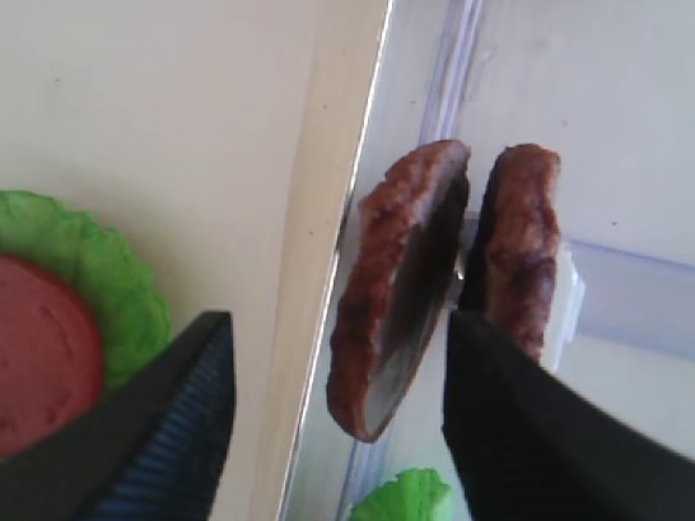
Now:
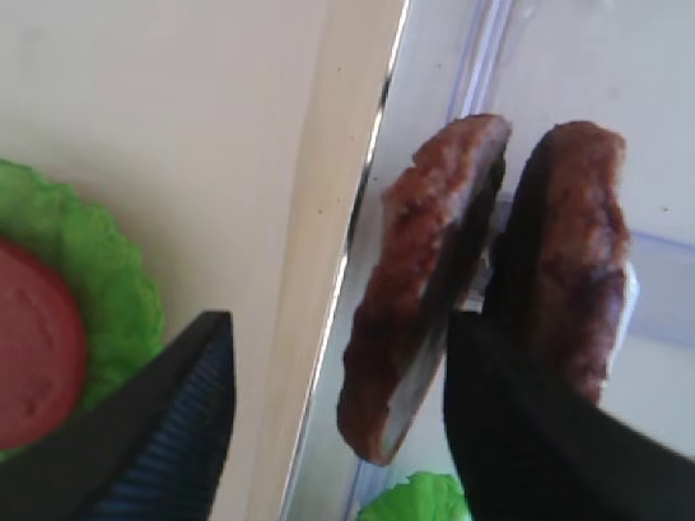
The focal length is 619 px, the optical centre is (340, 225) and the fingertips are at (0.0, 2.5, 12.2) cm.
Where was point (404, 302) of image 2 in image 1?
[378, 288]
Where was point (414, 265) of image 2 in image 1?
[385, 258]
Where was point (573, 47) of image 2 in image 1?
[525, 85]
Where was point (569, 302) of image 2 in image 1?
[510, 284]
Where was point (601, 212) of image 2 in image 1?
[537, 213]
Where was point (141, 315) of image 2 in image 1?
[152, 328]
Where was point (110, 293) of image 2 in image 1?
[124, 310]
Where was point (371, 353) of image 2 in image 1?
[352, 334]
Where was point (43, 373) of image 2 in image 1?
[63, 384]
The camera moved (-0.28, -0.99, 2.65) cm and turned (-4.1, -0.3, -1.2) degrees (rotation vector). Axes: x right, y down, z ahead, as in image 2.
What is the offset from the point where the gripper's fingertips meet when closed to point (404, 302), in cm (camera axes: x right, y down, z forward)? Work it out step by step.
Match in image 1: (378, 288)
Lens distortion: small
Corrected for the turn = (378, 288) rotated by (4.1, 0.3, 1.2) degrees = (380, 244)
Parallax in y = 244 - 302 = -58 px
Pixels from centre = 244 - 225 = 19 px
Depth = (focal length * move down - pixels from centre * move ahead) / parallax = (619 * (-0.99) - 19 * 2.65) / (-58) = (-612.81 - 50.35) / (-58) = -663.16 / (-58) = 11.4 cm
Right of the camera = (x - centre x) * depth / focal length = (404 - 340) * 11.4 / 619 = 1.2 cm
Down from the camera = (y - centre y) * depth / focal length = (302 - 225) * 11.4 / 619 = 1.4 cm
Offset = (right, down, depth) - fingertips = (1.2, 1.4, 11.4) - (0.0, 2.5, 12.2) = (1.2, -1.1, -0.8) cm
If I closed now, would that point be between the fingertips? maybe
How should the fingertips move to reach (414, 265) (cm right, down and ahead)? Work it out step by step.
Match in image 1: (385, 258)
Lens distortion: small
Corrected for the turn = (385, 258) rotated by (4.1, 0.3, 1.2) degrees = (388, 215)
Parallax in y = 215 - 265 = -50 px
Pixels from centre = 215 - 225 = -10 px
Depth = (focal length * move down - pixels from centre * move ahead) / parallax = (619 * (-0.99) - (-10) * 2.65) / (-50) = (-612.81 - (-26.5)) / (-50) = -586.31 / (-50) = 11.7 cm
Right of the camera = (x - centre x) * depth / focal length = (414 - 340) * 11.7 / 619 = 1.4 cm
Down from the camera = (y - centre y) * depth / focal length = (265 - 225) * 11.7 / 619 = 0.8 cm
Offset = (right, down, depth) - fingertips = (1.4, 0.8, 11.7) - (0.0, 2.5, 12.2) = (1.4, -1.7, -0.5) cm
If I closed now, would that point be between the fingertips? no
